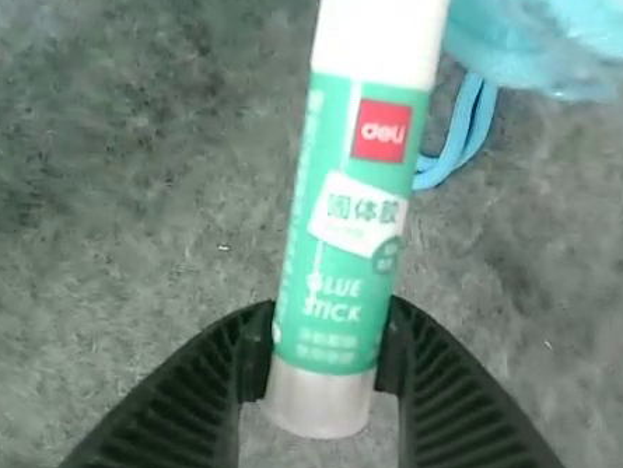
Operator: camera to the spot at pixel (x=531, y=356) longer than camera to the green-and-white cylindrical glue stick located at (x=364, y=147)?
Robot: yes
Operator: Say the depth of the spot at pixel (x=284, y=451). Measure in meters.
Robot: about 0.233 meters
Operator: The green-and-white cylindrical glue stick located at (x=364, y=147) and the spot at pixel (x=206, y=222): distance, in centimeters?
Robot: about 11.7 centimeters
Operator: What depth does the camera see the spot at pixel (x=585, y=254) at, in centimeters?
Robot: about 21.9 centimeters
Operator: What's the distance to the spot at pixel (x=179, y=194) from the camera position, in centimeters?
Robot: about 21.4 centimeters
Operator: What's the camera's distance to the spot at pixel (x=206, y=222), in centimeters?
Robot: about 21.6 centimeters
